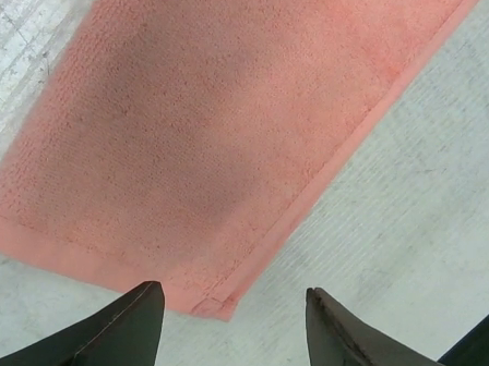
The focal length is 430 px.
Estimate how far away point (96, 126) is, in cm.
17.2
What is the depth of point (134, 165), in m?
0.183
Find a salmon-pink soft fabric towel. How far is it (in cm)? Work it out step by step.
Position in the image: (203, 105)
Opposite edges: (95, 2), (327, 184)
Span in pixels = √((327 - 95)² + (184 - 2)²) = 295 px
Physical span ≈ 12.5 cm
Distance from the camera = focal length × physical span / span in pixels = 430 × 12.5 / 295 = 18.2 cm
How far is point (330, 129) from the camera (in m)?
0.200
